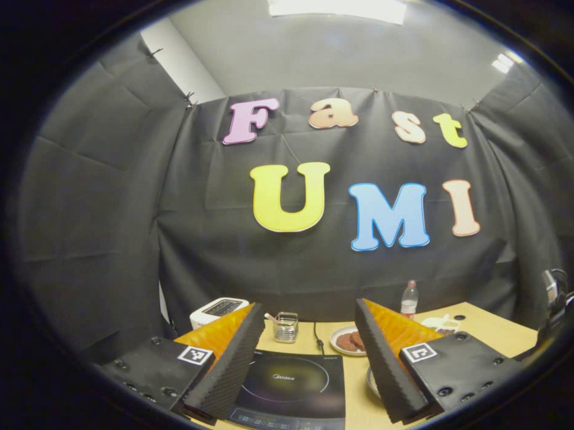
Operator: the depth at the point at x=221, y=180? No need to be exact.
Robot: Around 899 mm
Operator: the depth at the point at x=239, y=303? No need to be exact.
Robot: Around 607 mm
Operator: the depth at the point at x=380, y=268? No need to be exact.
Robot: Around 721 mm
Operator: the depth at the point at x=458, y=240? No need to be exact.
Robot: Around 648 mm
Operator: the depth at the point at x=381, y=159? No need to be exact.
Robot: Around 817 mm
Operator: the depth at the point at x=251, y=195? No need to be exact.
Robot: Around 861 mm
